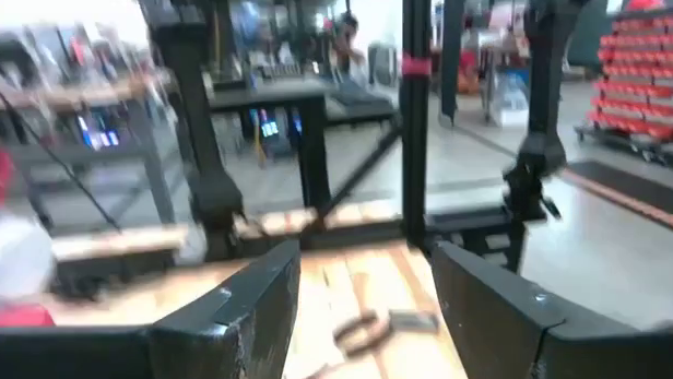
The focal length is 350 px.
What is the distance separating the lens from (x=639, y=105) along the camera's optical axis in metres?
3.309

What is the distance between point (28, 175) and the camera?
2.302 m

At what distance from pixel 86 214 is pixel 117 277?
2953mm

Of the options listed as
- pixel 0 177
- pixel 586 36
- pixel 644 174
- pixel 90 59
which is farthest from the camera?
pixel 586 36

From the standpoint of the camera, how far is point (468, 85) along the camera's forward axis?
20.718 feet

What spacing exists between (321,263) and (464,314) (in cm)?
58.8

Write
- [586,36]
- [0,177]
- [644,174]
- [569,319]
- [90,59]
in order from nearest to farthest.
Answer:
[569,319] < [0,177] < [90,59] < [644,174] < [586,36]

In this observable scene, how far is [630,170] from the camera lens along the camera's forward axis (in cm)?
297.1

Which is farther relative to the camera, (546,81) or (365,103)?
(365,103)

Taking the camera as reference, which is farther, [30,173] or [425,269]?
[30,173]

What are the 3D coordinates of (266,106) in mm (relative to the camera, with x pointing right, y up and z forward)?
(-247, 290, 1245)

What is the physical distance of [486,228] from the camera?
716mm

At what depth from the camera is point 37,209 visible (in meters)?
2.937

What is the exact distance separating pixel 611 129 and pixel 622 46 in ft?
2.629

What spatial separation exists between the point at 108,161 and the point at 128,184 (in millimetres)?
324

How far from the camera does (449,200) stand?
2983 mm

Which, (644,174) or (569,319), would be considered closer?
(569,319)

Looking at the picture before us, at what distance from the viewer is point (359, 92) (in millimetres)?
1492

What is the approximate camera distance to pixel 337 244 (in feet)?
2.304

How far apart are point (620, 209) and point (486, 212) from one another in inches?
87.66

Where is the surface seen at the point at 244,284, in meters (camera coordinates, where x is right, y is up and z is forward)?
(-0.019, -0.020, 0.073)

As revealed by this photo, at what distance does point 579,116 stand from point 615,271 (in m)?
3.145

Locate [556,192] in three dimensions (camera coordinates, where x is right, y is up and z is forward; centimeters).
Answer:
(168.1, -2.6, 266.8)
